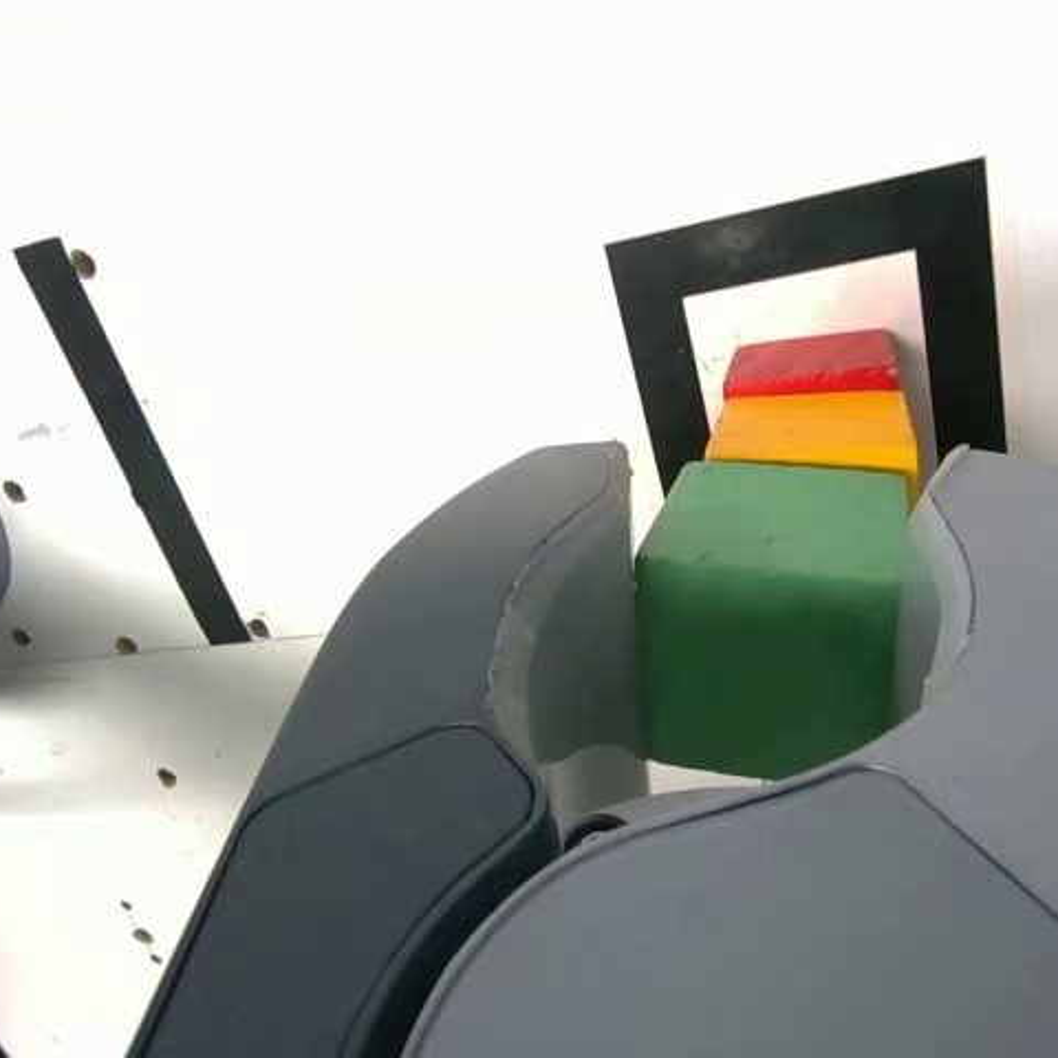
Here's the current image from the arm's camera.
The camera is 0.237 m above the table.
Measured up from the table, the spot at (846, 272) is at 0.000 m.
